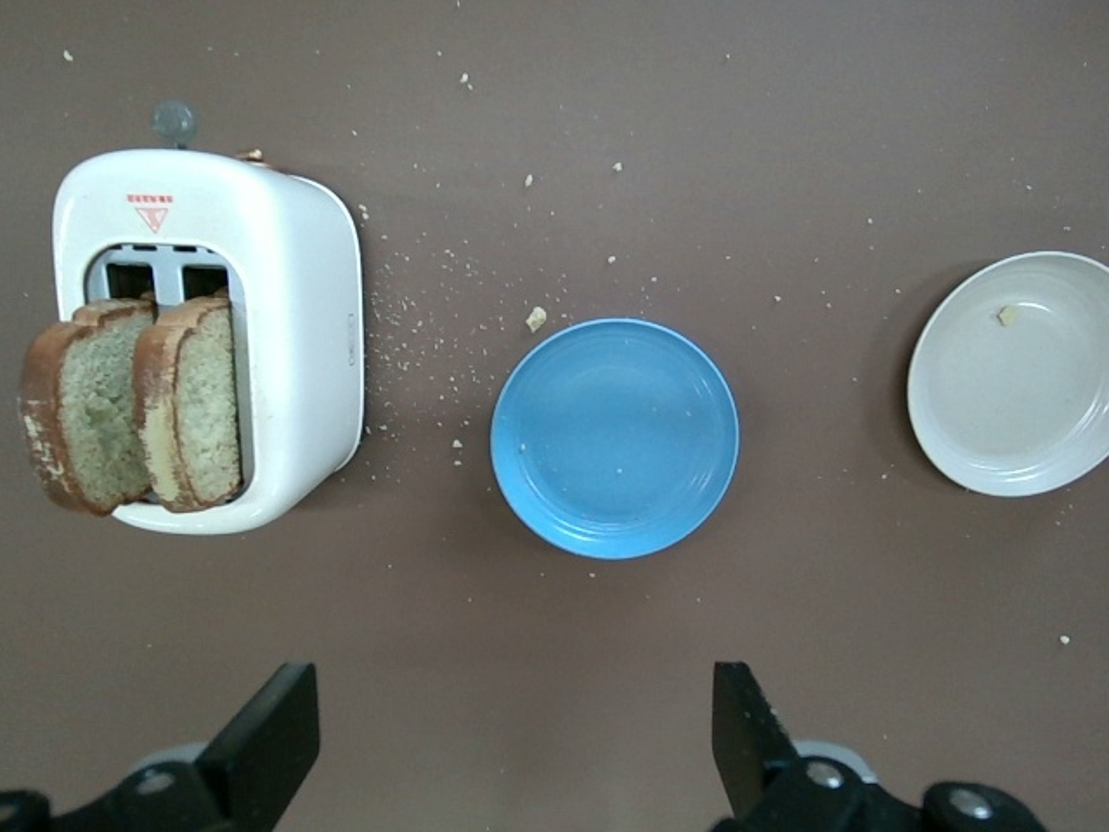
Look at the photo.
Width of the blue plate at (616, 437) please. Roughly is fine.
20 centimeters

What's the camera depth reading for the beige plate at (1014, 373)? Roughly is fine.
54 centimeters

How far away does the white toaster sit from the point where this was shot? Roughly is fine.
38 centimeters

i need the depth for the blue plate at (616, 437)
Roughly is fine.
56 centimeters

